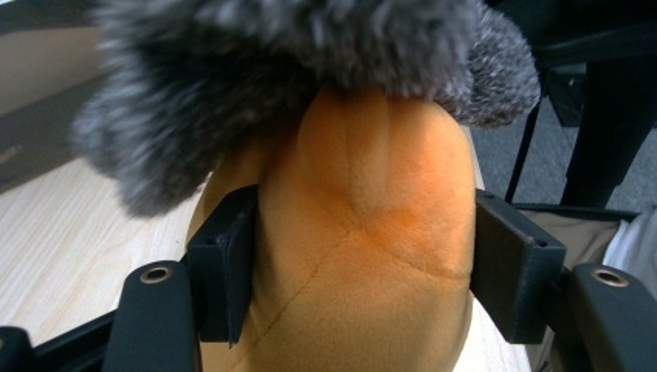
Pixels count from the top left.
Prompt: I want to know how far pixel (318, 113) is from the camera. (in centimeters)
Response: Approximately 7.3 centimeters.

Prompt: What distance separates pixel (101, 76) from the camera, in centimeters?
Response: Approximately 34.9 centimeters.

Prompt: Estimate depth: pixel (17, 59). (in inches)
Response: Approximately 15.3 inches.

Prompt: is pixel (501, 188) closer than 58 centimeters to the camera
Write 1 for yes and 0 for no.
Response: 0

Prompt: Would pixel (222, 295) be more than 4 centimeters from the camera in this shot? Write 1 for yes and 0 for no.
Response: 1

